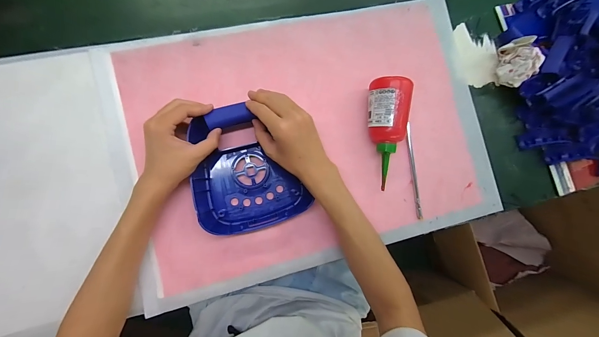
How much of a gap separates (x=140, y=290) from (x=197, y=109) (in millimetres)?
267

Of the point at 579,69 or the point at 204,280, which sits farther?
the point at 579,69

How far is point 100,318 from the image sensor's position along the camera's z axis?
0.317 meters

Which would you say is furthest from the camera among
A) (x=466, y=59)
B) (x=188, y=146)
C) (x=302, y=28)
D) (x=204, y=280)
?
(x=466, y=59)

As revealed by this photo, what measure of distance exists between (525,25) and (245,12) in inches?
21.32

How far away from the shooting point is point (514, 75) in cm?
44.7

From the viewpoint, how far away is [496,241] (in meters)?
1.139

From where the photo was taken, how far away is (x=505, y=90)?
477 millimetres

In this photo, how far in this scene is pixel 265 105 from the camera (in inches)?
13.64

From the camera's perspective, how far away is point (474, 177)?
1.521ft

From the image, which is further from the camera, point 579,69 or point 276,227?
point 579,69

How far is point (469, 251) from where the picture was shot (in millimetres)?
941

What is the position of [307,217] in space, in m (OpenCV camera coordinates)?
(0.013, 0.078, 0.417)

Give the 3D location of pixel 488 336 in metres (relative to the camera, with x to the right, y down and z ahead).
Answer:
(0.573, 0.507, 0.796)

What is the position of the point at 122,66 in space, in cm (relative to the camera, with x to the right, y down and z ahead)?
(-26.1, -15.0, 38.8)

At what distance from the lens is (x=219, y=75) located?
0.421m

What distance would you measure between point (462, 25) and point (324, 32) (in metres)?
0.260

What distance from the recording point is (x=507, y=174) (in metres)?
0.489

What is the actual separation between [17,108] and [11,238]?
0.612 feet

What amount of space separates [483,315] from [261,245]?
811mm

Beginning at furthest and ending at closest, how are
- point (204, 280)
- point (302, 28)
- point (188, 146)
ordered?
point (302, 28) > point (204, 280) > point (188, 146)

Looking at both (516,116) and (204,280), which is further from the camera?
(516,116)

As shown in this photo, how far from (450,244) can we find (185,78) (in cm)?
104.4
